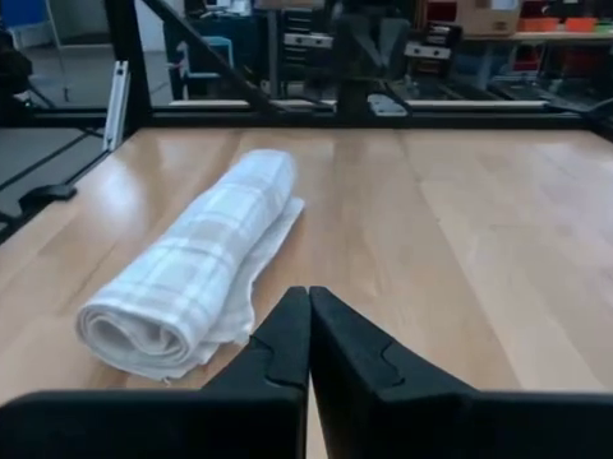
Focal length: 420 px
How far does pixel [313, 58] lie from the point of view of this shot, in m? 0.438
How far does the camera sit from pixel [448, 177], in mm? 503
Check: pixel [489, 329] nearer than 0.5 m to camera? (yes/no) Yes.
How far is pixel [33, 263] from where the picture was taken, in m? 0.340
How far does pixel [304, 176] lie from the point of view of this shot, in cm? 50.3
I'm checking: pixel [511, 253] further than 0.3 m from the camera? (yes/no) Yes.
